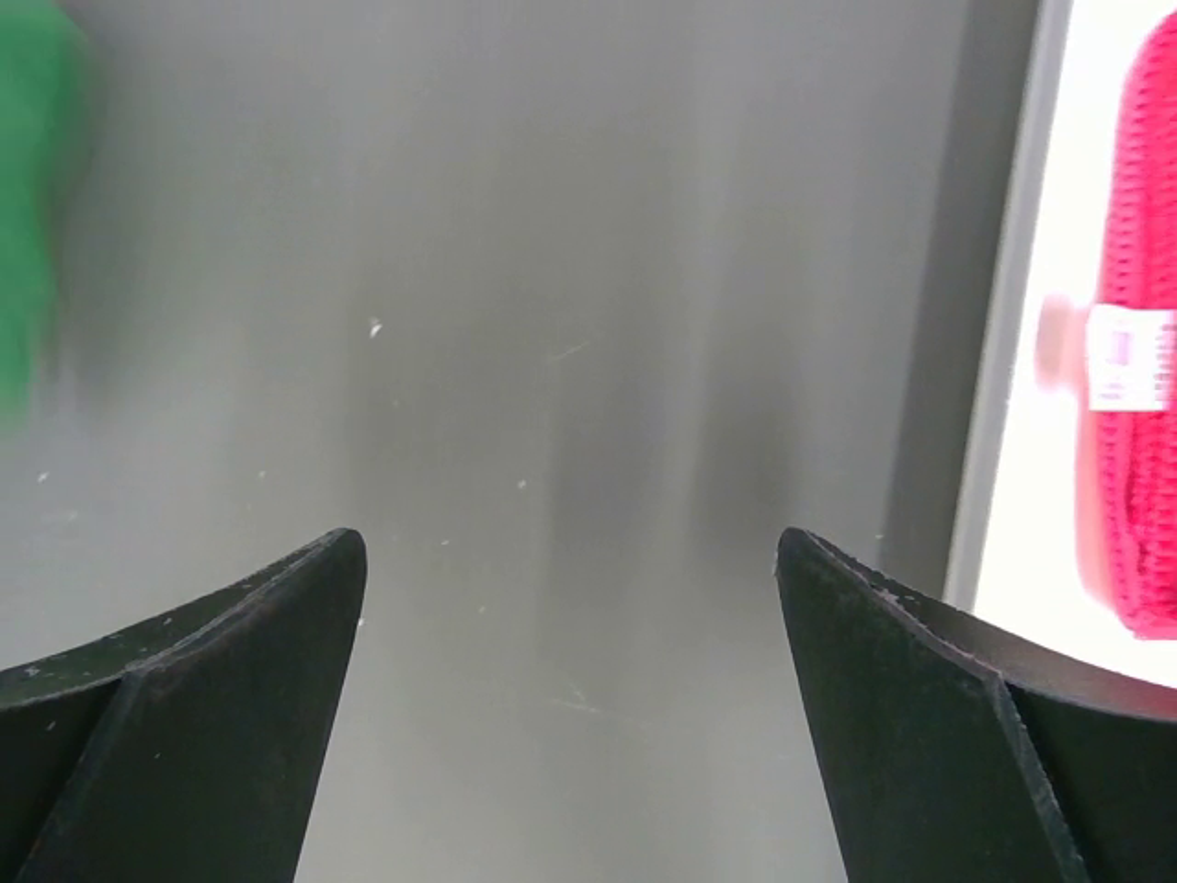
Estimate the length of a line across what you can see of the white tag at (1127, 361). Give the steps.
Actual size: about 2.4 cm
Edges: (1124, 411), (1132, 310)
Apparent size = sqrt((1132 - 1124)^2 + (411 - 310)^2) = 101 px
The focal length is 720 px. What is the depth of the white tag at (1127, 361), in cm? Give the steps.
Distance from the camera = focal length * actual size / apparent size = 720 * 2.4 / 101 = 17.1 cm
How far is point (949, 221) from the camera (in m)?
0.22
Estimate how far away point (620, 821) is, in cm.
23.8
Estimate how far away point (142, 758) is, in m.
0.07
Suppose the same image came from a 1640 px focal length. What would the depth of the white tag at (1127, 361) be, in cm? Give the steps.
Distance from the camera = focal length * actual size / apparent size = 1640 * 2.4 / 101 = 39.0 cm
